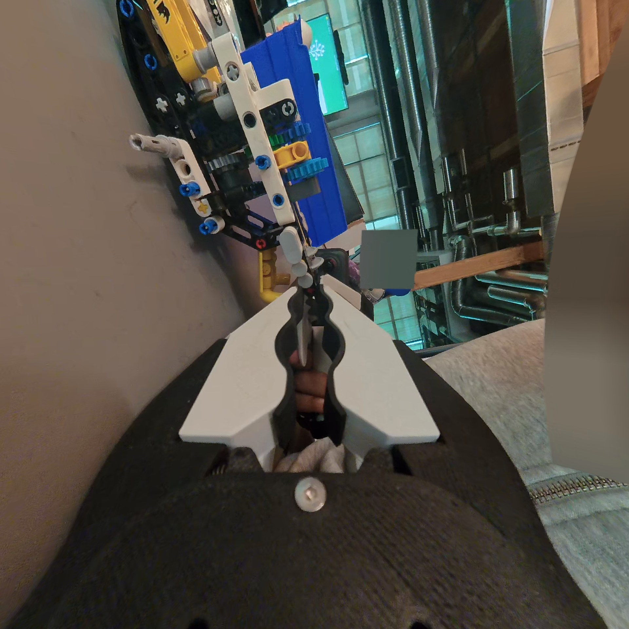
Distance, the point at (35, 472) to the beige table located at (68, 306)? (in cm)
3.5 centimetres
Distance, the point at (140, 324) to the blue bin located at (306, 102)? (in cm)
42.4 centimetres
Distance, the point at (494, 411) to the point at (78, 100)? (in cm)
30.2 centimetres
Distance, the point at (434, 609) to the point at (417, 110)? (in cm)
597.8 centimetres
